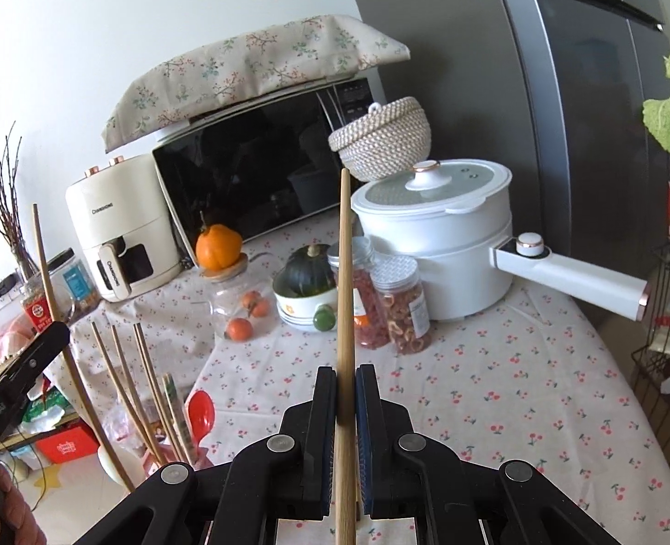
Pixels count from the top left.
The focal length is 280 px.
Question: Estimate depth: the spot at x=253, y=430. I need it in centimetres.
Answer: 39.1 cm.

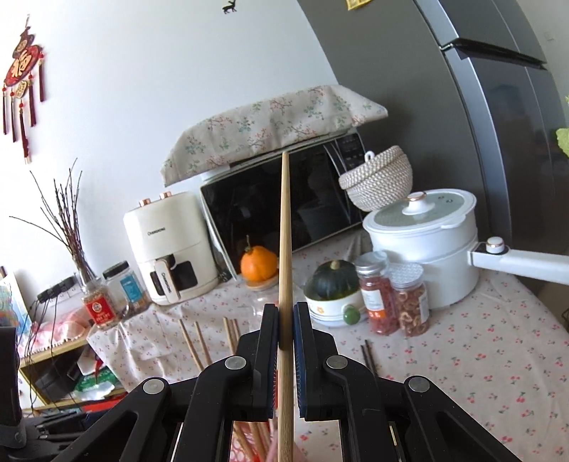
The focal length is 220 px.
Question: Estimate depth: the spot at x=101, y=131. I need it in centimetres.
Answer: 75.9 cm.

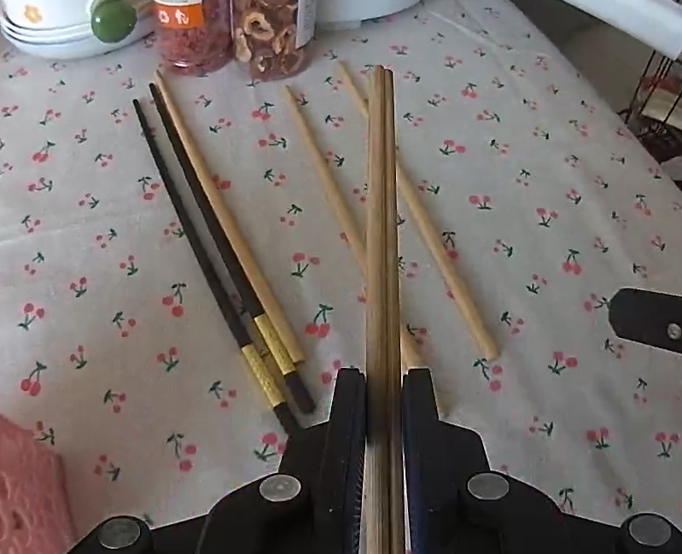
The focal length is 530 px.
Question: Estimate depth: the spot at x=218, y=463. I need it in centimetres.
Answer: 21.9 cm.

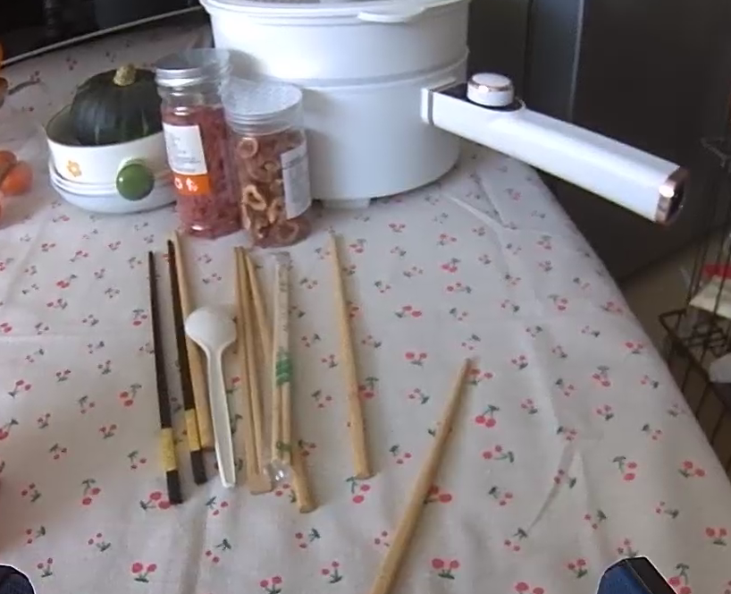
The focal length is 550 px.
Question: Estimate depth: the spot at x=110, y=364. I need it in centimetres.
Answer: 42.1 cm.

